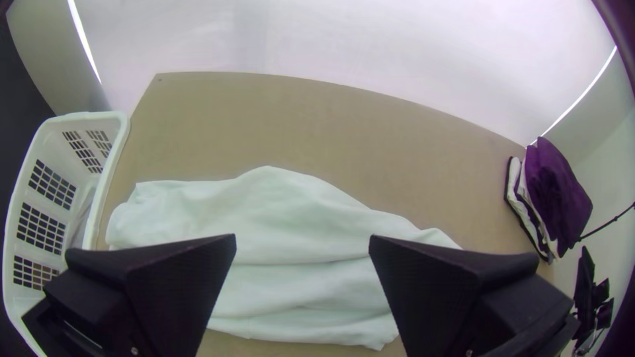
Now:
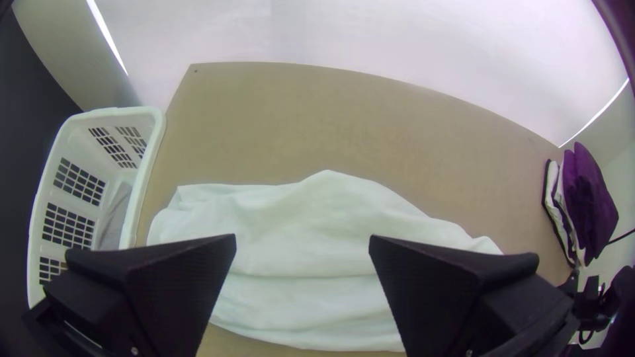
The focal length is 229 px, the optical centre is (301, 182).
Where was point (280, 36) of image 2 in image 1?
[240, 47]
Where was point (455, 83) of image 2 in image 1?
[410, 88]
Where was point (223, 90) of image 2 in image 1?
[182, 97]
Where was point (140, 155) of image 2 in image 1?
[106, 156]
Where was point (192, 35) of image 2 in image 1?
[160, 46]
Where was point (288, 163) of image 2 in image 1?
[234, 162]
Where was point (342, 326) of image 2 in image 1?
[284, 315]
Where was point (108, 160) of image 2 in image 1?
[79, 165]
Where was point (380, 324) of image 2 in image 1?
[326, 314]
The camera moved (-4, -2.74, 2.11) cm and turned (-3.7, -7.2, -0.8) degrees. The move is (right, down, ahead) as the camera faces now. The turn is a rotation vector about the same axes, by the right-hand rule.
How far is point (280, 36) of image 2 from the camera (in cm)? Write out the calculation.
Match in image 1: (240, 47)
Lens distortion: too large to triangulate
Estimated depth ≈ 46.8 cm
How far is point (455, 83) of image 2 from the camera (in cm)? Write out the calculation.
Match in image 1: (410, 88)
Lens distortion: too large to triangulate
Estimated depth ≈ 49.3 cm
